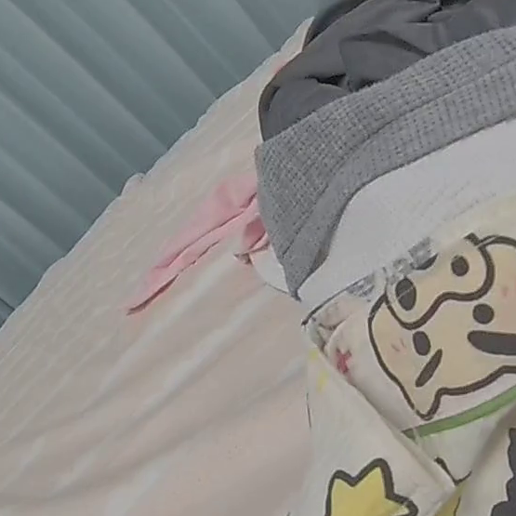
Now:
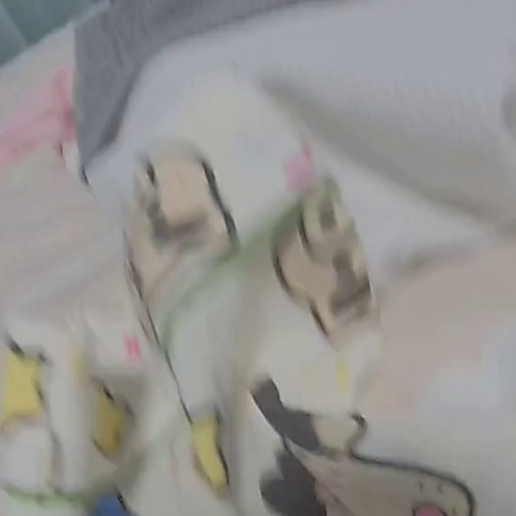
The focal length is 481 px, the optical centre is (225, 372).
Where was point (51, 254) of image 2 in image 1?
[271, 365]
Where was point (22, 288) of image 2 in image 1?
[250, 401]
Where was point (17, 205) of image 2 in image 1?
[217, 315]
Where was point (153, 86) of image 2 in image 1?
[363, 209]
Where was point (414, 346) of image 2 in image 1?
out of view
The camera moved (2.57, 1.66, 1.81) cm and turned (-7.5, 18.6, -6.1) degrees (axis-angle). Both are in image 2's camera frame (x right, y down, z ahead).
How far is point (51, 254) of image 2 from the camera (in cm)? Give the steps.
Match in image 1: (271, 365)
Lens distortion: too large to triangulate
Depth ~ 19.2 cm
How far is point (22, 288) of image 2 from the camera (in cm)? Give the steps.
Match in image 1: (250, 401)
Lens distortion: too large to triangulate
Depth ~ 18.4 cm
